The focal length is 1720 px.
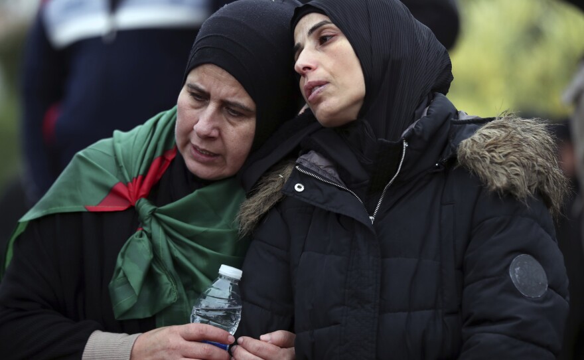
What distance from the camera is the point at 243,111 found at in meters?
6.09

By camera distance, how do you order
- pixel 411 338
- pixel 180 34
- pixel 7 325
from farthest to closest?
pixel 180 34
pixel 7 325
pixel 411 338

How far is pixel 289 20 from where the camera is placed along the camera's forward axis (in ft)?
20.7

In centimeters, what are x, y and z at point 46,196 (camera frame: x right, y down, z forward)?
(-90, 6, 628)

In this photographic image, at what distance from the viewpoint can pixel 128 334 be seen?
5.97m

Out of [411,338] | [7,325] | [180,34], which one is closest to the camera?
[411,338]

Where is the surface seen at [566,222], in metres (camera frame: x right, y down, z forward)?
(1.39, 0.22, 8.73)

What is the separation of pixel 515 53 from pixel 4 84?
40.5 feet

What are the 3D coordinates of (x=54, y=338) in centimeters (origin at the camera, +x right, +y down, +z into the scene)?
(-80, 54, 581)

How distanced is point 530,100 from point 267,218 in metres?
14.8

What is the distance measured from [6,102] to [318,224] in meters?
27.4

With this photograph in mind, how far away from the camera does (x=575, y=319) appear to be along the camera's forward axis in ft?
29.0

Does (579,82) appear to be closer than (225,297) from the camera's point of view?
No

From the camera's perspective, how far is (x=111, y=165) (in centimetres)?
634

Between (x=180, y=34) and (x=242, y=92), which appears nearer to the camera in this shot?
(x=242, y=92)

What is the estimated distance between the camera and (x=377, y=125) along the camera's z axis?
551 centimetres

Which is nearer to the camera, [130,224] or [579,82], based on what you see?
[130,224]

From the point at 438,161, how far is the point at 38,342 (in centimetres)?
152

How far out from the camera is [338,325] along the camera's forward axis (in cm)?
514

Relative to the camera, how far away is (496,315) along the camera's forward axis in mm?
4820

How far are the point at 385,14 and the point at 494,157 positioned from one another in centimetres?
68

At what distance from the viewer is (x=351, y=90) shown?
5.40 meters

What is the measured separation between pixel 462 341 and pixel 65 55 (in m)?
4.72
